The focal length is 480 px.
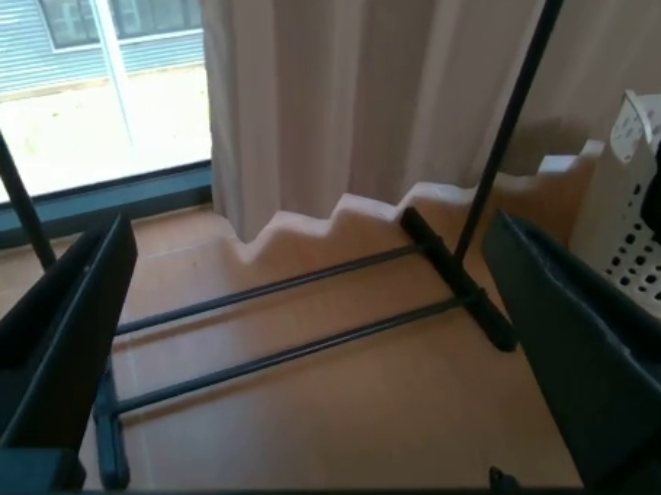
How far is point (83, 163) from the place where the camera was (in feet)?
3.430

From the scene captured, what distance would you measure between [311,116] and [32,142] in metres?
0.613

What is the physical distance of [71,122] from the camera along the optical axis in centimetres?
97.6

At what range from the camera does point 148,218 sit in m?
1.121

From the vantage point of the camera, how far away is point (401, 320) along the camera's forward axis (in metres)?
0.963

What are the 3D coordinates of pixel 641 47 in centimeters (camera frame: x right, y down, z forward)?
(73.6, -47.9, 121.6)

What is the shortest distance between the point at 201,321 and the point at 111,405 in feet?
0.769

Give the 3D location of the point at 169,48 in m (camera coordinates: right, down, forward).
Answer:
(-0.338, -0.418, 0.959)

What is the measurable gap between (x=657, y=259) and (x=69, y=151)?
120.3cm

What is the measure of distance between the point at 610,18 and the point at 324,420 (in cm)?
104.5

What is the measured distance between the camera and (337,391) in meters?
0.856

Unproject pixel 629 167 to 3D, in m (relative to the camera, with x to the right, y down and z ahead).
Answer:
(0.520, -0.141, 0.892)

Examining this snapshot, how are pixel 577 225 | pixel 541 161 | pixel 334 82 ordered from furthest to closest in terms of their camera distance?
pixel 541 161 → pixel 577 225 → pixel 334 82

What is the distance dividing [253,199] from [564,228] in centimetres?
76.1

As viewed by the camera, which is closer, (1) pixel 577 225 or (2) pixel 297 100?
(2) pixel 297 100

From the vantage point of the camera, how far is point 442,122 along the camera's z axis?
112.5 centimetres

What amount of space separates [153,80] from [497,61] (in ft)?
2.396

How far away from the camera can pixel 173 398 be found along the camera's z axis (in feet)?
2.664

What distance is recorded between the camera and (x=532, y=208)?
1.265 meters

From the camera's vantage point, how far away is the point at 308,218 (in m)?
1.147

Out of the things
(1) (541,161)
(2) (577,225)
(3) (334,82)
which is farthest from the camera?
(1) (541,161)

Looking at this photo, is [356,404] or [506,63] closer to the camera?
[356,404]
